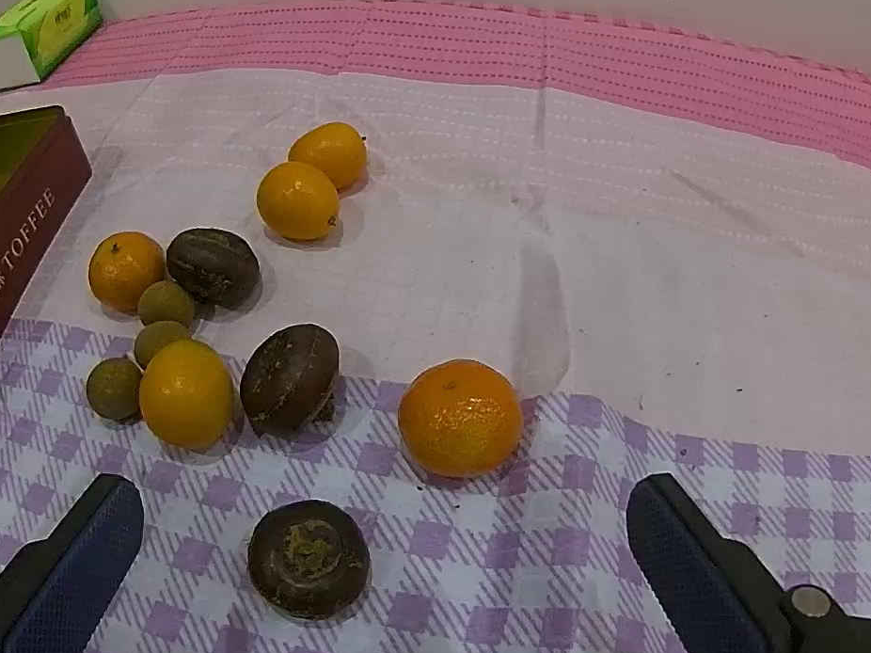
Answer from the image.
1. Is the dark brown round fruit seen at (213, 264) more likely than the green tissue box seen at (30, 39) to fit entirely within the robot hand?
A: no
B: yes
B
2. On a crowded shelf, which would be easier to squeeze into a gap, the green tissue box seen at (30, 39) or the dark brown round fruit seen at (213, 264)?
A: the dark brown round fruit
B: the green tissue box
A
